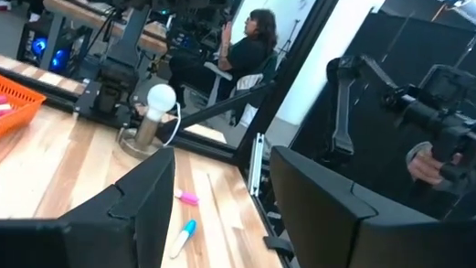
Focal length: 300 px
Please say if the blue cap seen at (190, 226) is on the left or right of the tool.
Confirmed: left.

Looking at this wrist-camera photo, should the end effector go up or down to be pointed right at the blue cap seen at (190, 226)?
Move the hand down.

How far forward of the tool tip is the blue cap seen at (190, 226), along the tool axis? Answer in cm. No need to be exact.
29cm or so.

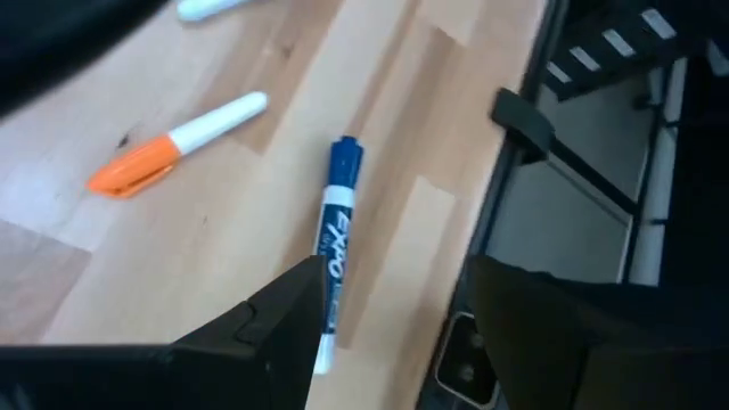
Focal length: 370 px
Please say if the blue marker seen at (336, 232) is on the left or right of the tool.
Confirmed: left.

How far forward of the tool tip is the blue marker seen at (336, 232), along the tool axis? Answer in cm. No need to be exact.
8cm or so.

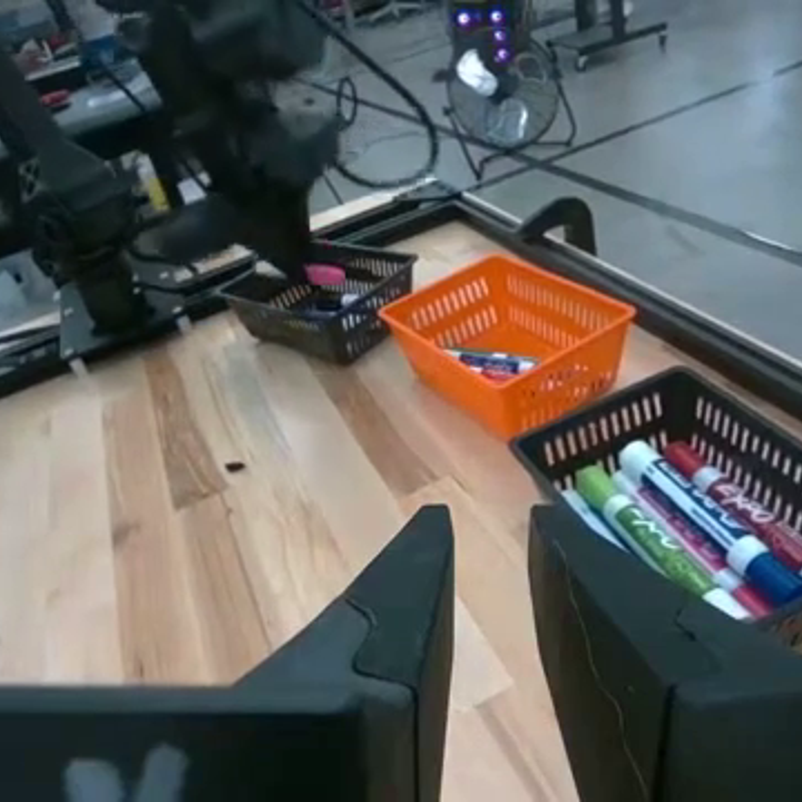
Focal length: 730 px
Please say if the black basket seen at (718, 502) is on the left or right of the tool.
Confirmed: right.

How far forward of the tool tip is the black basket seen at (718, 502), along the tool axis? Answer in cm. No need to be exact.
22cm or so.

